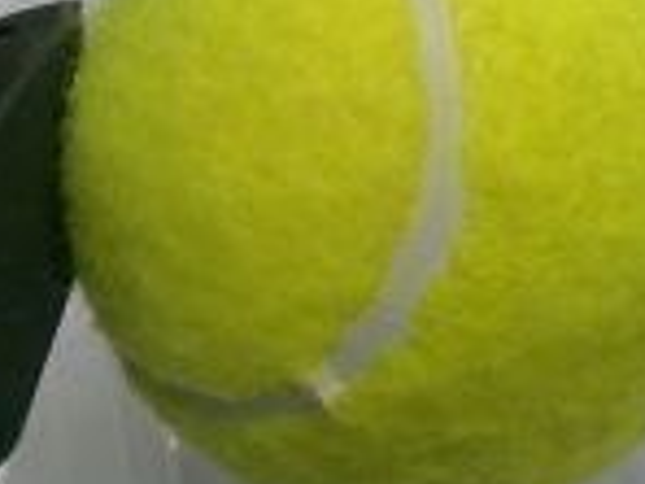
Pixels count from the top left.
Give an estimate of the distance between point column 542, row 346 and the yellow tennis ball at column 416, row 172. around 0.019 m
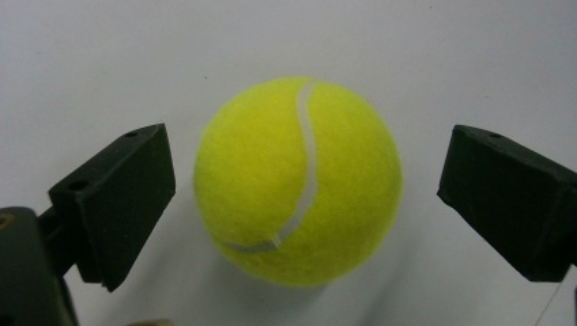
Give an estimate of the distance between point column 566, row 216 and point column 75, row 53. around 0.175 m
